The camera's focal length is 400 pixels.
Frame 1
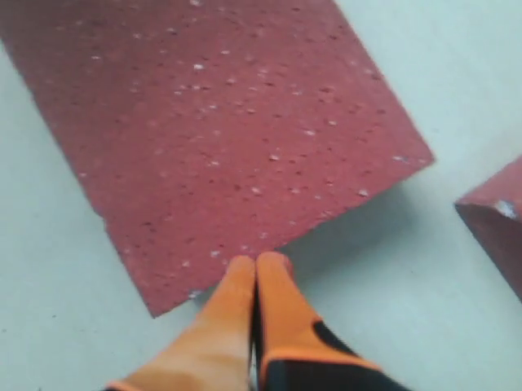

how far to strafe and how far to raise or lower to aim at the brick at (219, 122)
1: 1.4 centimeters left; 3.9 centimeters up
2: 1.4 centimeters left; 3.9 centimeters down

1

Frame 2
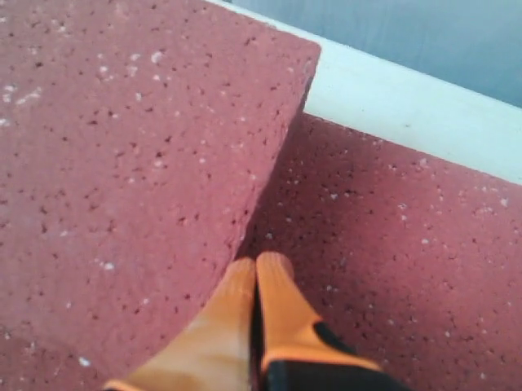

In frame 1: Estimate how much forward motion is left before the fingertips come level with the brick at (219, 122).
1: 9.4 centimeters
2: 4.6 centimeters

2

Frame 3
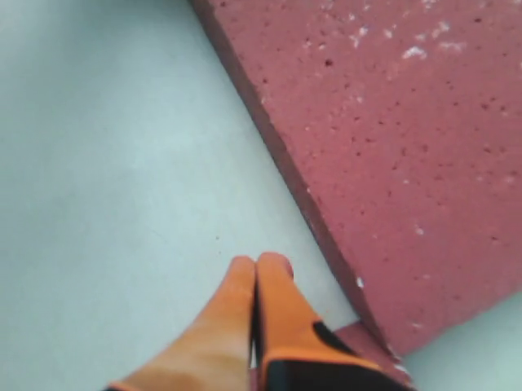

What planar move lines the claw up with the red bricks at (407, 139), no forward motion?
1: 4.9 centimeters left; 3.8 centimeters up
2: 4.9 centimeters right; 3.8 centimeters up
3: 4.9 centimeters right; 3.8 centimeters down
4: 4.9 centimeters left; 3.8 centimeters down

2

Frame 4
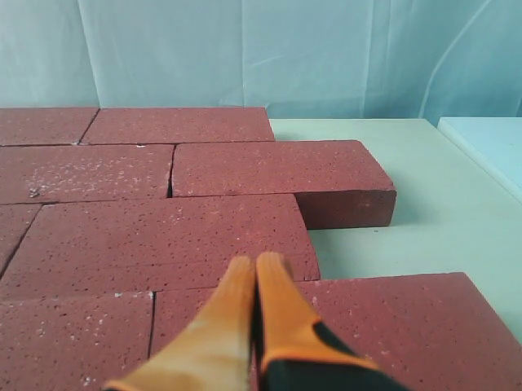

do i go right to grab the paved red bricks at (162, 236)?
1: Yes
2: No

2

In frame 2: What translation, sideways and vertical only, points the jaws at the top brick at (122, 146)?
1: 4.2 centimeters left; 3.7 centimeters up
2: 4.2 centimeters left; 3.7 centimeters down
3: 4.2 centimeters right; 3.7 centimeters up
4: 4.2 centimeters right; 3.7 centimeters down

1

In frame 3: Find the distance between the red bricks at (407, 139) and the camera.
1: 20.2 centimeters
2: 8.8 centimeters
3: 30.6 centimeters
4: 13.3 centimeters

4

